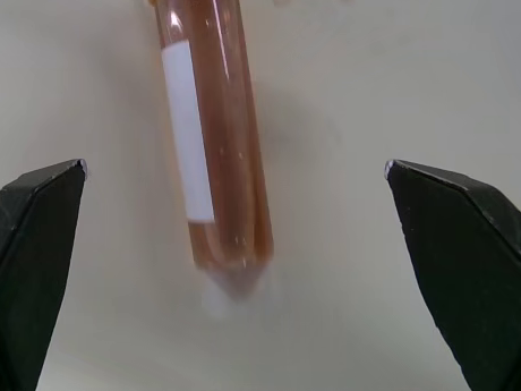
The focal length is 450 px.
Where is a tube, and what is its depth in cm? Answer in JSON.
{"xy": [212, 118], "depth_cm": 14.0}
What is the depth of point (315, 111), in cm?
15.9
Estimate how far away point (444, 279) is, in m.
0.081
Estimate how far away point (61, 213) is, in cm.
8.7
